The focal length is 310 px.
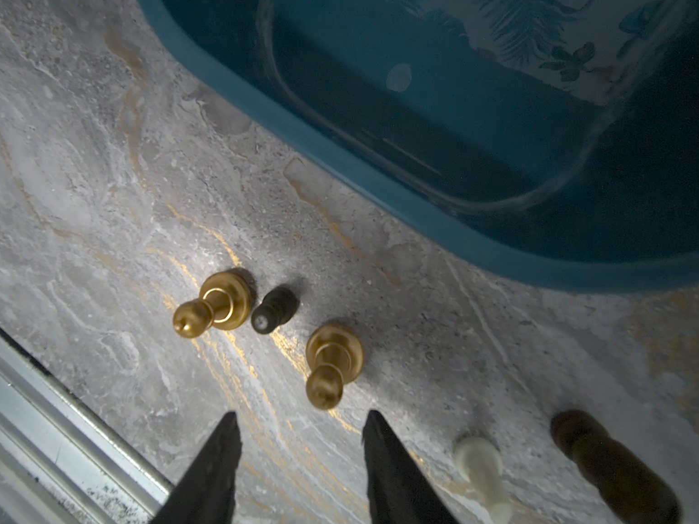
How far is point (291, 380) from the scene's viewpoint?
143 mm

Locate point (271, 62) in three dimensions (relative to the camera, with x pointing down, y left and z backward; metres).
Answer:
(-0.080, 0.034, -0.125)

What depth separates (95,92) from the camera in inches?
5.19

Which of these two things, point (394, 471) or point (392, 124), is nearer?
point (394, 471)

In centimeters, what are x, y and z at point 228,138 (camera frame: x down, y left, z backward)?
(-5.3, 5.6, -13.3)

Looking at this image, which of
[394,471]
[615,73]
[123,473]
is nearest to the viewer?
[394,471]

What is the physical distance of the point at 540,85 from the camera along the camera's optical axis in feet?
0.41

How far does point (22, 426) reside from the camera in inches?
5.98

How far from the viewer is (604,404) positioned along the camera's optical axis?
0.453 feet

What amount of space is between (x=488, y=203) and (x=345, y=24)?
3.49 inches

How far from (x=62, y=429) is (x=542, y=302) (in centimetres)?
24.8

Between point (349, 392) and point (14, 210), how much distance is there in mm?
198

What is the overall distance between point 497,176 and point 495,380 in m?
0.08

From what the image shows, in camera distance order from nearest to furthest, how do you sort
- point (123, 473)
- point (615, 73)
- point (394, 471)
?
point (394, 471) → point (615, 73) → point (123, 473)

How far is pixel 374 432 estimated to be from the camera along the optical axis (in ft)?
0.29

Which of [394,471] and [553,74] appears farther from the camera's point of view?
[553,74]

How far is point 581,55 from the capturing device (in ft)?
0.41

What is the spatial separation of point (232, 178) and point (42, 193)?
0.11 meters

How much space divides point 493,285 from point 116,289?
0.18 m

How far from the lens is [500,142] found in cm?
12.8

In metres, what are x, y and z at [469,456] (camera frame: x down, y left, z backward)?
(0.076, -0.048, -0.138)

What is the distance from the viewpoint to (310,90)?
12.6 cm

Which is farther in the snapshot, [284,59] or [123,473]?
[123,473]
